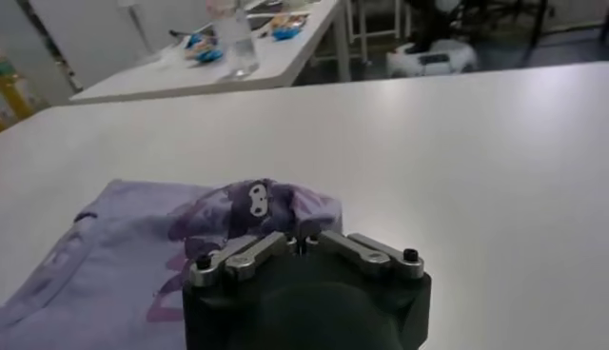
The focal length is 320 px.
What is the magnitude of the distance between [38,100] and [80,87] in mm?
115

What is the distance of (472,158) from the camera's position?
0.330 m

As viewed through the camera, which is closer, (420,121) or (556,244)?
(556,244)

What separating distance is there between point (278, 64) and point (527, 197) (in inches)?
22.77

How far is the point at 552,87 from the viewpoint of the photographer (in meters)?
0.414

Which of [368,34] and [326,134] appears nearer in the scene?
[326,134]

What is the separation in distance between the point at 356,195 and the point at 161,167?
0.279 meters

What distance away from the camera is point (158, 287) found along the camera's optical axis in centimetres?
26.7

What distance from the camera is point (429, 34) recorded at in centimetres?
205.7

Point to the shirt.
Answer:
(276, 204)

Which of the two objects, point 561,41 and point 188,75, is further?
point 561,41

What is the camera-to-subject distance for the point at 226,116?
535mm

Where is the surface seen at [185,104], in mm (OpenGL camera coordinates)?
(-242, 147, -619)

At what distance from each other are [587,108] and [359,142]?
265 mm

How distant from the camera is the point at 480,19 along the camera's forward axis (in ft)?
10.469

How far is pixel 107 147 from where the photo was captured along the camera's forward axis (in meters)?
0.521

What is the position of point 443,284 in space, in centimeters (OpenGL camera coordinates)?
(9.7, -7.6, -22.4)

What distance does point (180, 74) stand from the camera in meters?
0.804
